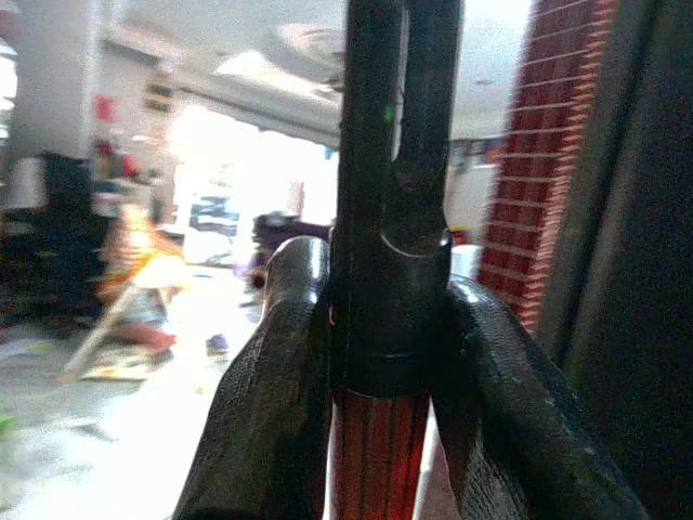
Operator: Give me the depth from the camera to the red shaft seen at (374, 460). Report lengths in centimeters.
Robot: 9.0
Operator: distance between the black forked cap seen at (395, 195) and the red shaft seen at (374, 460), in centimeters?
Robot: 5.5
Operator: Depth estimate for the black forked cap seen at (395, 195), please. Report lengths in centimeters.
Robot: 6.9
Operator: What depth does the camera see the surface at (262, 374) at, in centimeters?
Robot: 6.1
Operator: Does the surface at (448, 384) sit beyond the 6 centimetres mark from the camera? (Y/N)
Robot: Y
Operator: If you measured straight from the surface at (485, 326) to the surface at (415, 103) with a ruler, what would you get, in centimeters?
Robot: 3.6
